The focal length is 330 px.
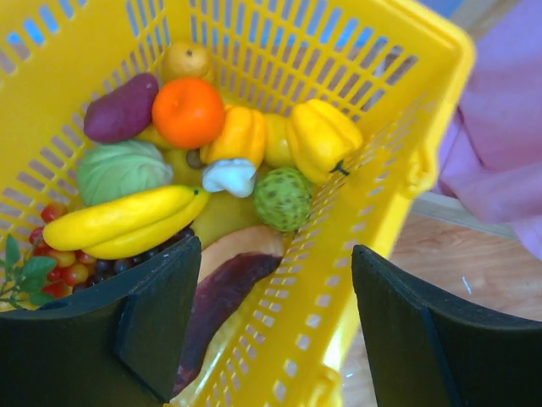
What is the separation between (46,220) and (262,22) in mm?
304

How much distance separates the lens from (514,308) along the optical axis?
48.4 centimetres

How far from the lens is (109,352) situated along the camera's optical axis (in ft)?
0.235

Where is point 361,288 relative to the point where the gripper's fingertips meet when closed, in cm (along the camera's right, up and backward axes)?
(3.4, -1.4, 1.8)

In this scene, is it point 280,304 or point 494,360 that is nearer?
point 494,360

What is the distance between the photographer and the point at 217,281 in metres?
0.381

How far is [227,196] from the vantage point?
1.403 feet

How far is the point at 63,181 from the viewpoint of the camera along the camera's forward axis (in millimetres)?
354

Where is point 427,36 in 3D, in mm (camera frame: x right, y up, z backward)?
(125, 140, -271)

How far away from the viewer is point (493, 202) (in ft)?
1.293

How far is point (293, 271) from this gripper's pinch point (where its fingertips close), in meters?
0.198

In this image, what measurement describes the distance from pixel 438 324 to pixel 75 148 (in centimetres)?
37.8

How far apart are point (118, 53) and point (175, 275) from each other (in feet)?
0.986

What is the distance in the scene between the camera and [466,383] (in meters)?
0.062

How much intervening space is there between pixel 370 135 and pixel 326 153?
68 millimetres

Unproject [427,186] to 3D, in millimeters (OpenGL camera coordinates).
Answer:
(102, 14, -223)

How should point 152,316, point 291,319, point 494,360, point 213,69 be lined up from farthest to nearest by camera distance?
1. point 213,69
2. point 291,319
3. point 152,316
4. point 494,360

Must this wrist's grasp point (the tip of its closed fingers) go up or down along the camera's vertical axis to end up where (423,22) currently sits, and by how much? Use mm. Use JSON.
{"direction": "up", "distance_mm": 168}

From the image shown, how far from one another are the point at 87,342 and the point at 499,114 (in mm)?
529

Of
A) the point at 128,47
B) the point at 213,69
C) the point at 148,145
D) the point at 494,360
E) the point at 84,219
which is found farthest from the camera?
the point at 213,69

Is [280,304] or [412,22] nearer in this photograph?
[412,22]

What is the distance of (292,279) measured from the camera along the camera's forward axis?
33.1 cm

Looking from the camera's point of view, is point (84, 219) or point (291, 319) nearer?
point (291, 319)

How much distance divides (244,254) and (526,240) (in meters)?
0.292

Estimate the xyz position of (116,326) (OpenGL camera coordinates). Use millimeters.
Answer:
(-36, -27, -74)

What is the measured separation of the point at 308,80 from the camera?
0.371m

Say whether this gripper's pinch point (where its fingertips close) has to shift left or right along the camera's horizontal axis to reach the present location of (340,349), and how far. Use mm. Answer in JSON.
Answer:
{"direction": "right", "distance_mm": 38}
